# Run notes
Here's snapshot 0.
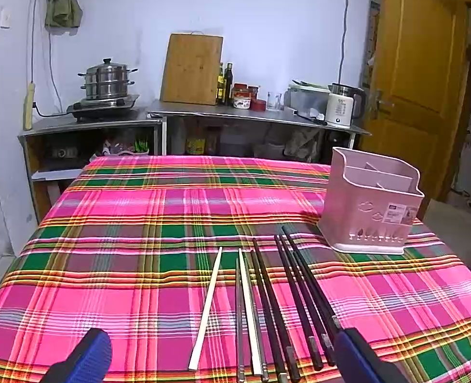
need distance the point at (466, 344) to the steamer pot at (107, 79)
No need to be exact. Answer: Measured in 3D, the distance from the point at (466, 344) to the steamer pot at (107, 79) is 5ft.
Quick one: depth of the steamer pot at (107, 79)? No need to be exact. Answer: Seen from the camera, the steamer pot at (107, 79) lies at a depth of 4ft.
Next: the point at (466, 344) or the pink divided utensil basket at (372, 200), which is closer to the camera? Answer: Of the two, the point at (466, 344) and the pink divided utensil basket at (372, 200), the one nearest the camera is the point at (466, 344).
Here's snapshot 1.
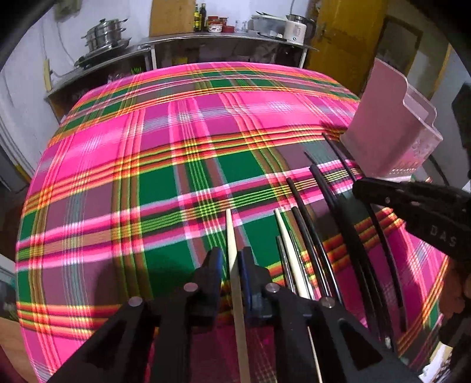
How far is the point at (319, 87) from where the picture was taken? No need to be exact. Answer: The photo places the point at (319, 87) at a depth of 1ft.
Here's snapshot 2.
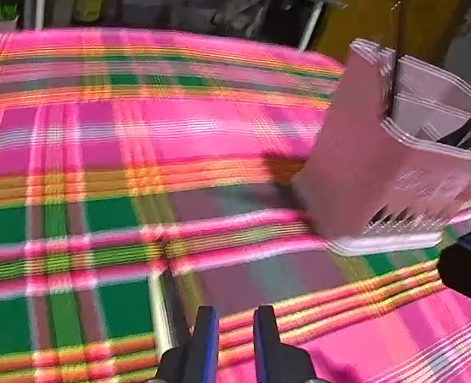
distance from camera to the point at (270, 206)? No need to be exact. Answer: The distance from the camera to the point at (270, 206) is 1ft.
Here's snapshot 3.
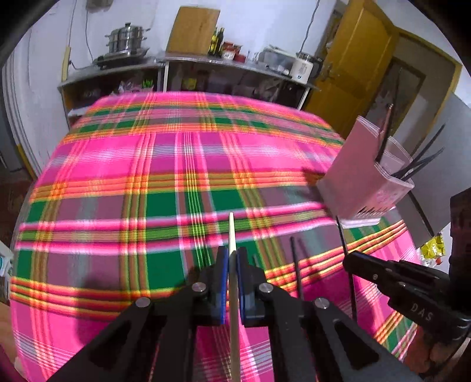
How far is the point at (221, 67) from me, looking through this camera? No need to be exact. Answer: In this image, the depth of the point at (221, 67) is roughly 4ft.
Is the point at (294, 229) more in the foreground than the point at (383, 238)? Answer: yes
